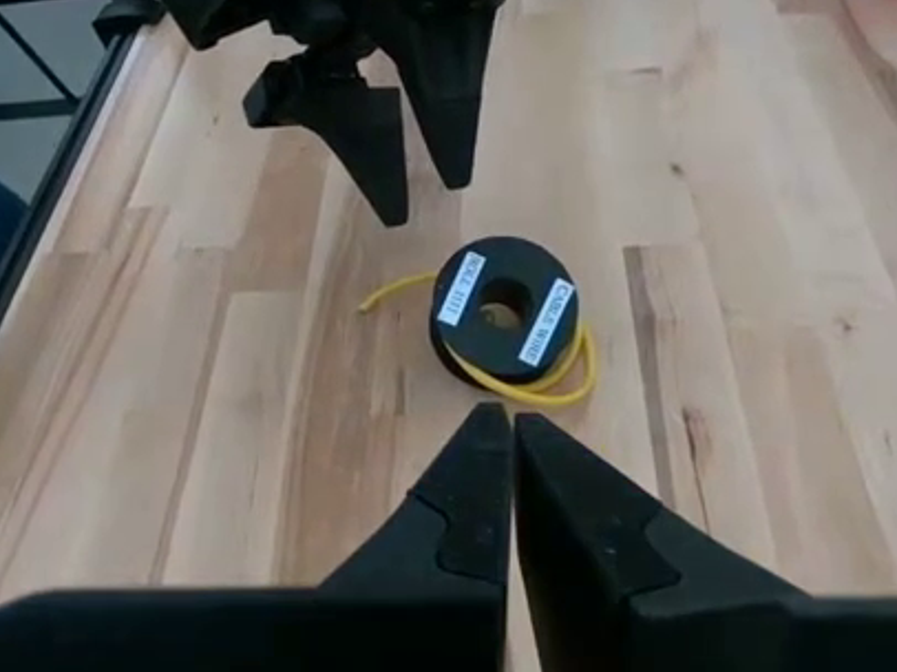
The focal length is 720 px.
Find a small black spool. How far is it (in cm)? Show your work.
Location: (502, 290)
Endpoints: (431, 310), (577, 310)
Size in the image = 577 - 431 = 146 px
Actual size ~ 6.8 cm
Distance = focal length * actual size / size in the image = 720 * 6.8 / 146 = 33.5 cm
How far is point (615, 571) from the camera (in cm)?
6.2
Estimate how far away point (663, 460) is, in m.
0.325
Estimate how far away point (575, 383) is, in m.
0.352
